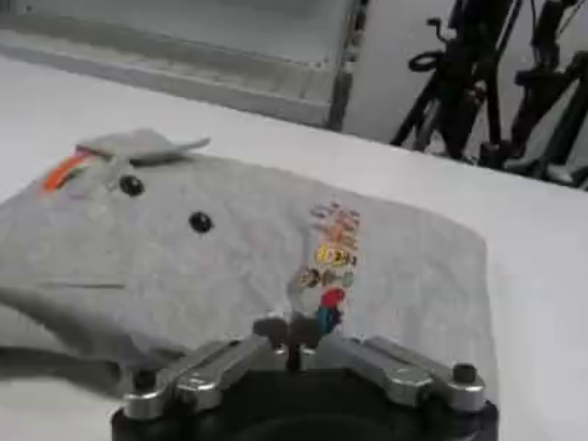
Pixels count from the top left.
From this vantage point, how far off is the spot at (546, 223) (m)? 0.443 m
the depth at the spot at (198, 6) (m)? 1.245 m
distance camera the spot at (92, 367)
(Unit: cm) 20.9 cm
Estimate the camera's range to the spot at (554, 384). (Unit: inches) 9.8 in
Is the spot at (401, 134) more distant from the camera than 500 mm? yes
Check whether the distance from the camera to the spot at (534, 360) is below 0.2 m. no
